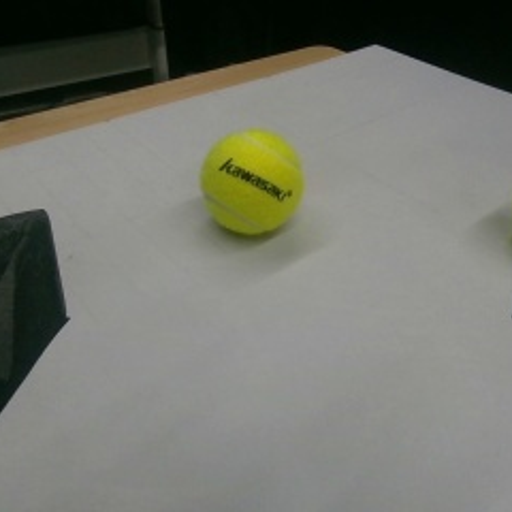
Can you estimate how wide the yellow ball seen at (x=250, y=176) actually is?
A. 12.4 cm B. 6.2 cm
B
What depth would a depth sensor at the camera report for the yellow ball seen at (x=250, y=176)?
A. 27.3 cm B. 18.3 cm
A
